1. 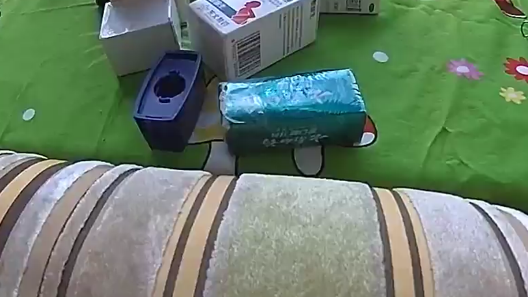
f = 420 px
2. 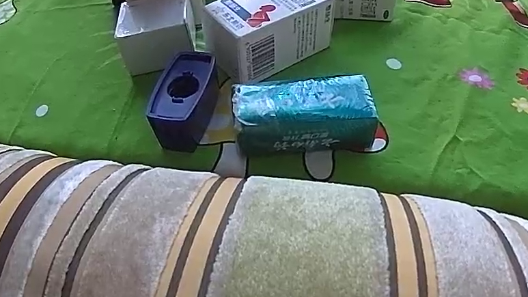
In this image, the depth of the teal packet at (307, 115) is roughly 19.5 cm.
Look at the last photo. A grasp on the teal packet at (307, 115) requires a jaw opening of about 3.5 cm.
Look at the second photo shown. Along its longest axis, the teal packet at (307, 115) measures 6.8 cm.
